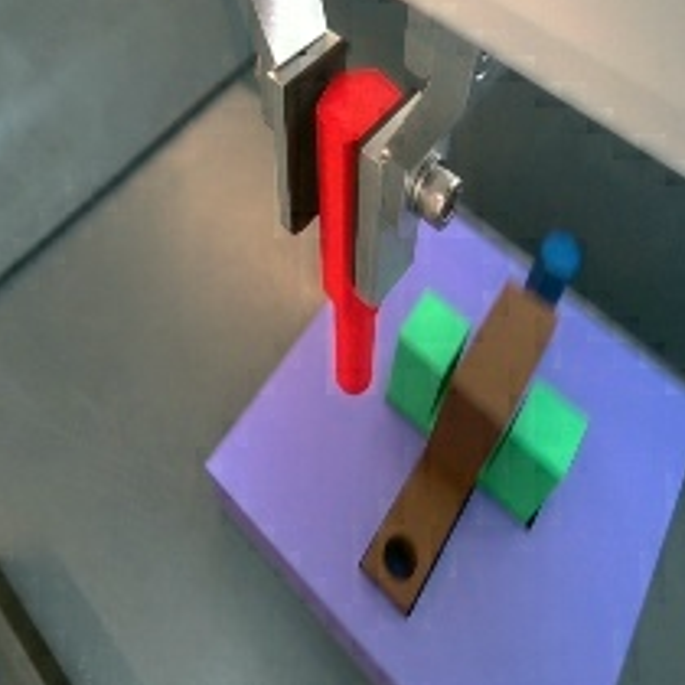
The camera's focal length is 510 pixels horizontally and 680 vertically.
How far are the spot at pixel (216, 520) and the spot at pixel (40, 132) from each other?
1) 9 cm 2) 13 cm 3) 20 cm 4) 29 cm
4) 29 cm
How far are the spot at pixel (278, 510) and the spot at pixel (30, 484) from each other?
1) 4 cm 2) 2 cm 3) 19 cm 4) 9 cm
3) 19 cm
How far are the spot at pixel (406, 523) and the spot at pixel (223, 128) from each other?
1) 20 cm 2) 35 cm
2) 35 cm
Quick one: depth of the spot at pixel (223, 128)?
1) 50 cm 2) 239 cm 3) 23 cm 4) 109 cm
1) 50 cm
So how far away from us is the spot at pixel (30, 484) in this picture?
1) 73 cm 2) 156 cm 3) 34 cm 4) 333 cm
3) 34 cm
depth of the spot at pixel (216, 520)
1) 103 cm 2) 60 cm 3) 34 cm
3) 34 cm
